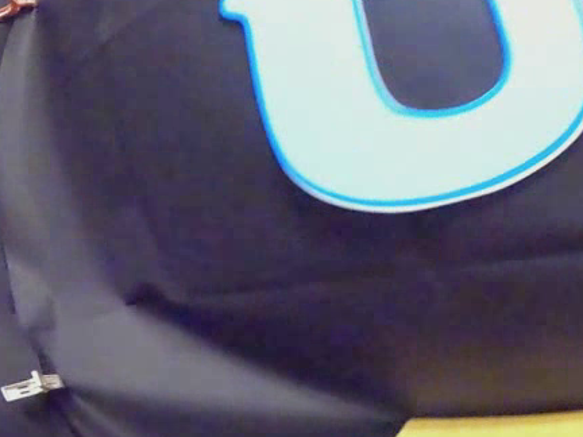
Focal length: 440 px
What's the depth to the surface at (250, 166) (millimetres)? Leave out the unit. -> 421
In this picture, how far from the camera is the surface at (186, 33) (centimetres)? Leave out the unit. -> 41.4
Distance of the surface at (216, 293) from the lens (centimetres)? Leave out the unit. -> 52.2
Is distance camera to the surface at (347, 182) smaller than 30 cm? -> No
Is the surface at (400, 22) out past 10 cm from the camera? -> Yes
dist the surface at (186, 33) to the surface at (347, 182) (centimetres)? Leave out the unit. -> 25.6
